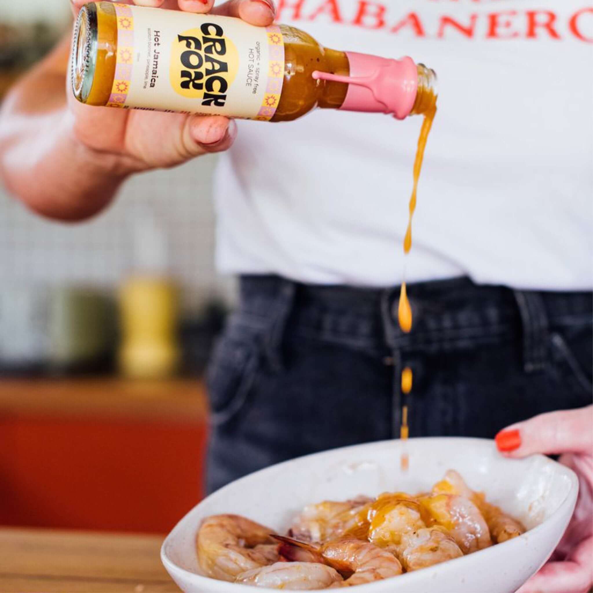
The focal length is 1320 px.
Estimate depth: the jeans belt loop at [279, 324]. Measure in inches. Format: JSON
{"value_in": 33.8}
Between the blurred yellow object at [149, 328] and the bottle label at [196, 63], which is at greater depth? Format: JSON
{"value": "blurred yellow object"}
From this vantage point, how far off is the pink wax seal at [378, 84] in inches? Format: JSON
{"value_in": 25.5}
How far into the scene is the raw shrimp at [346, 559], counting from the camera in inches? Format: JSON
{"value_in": 24.1}
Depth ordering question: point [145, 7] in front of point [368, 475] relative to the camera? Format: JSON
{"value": true}
